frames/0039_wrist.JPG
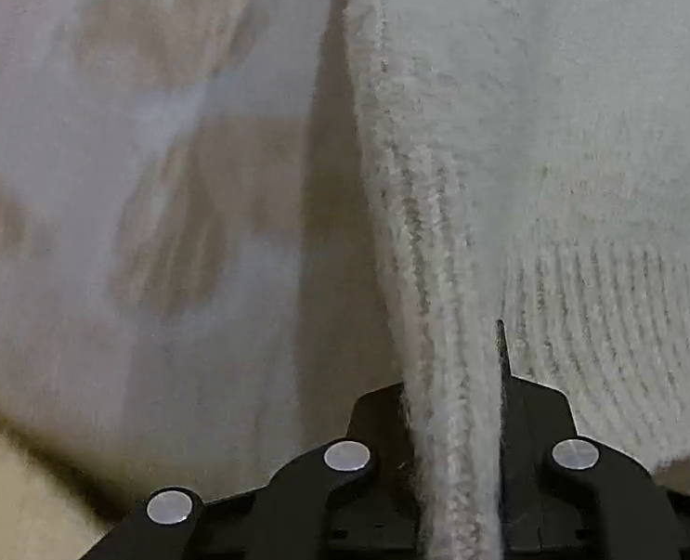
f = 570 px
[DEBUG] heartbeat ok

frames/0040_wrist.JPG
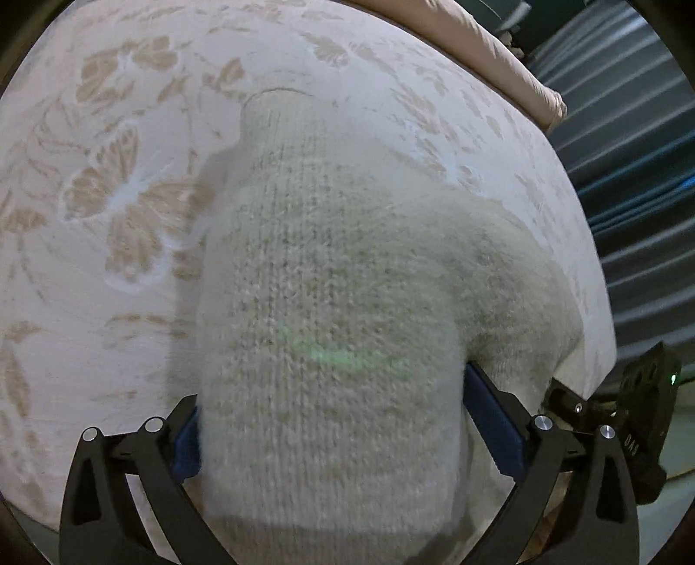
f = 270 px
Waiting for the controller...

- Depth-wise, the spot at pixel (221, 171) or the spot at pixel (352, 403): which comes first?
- The spot at pixel (352, 403)
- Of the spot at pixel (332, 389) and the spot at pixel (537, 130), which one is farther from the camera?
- The spot at pixel (537, 130)
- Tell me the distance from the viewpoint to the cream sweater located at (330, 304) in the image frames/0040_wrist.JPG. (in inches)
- About 2.7 in
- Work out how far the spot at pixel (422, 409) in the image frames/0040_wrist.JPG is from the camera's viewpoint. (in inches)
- About 2.8 in
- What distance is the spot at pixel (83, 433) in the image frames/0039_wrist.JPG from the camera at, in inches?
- About 6.1 in
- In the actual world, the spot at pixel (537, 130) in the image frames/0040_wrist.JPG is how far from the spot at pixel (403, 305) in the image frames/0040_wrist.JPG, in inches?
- About 46.7 in
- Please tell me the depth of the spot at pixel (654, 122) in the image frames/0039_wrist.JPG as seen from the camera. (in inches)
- About 6.6 in
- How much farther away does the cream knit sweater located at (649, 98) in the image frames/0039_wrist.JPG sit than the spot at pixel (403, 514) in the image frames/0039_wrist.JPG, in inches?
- About 3.7 in
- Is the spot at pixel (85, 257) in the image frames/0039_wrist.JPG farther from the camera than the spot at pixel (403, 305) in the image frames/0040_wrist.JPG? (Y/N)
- Y
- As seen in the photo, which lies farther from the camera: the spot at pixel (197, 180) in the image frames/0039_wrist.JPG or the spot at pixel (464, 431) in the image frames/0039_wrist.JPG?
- The spot at pixel (197, 180) in the image frames/0039_wrist.JPG
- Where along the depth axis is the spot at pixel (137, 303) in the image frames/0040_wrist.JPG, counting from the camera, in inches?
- About 3.7 in
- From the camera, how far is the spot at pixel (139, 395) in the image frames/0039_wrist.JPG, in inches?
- About 6.3 in
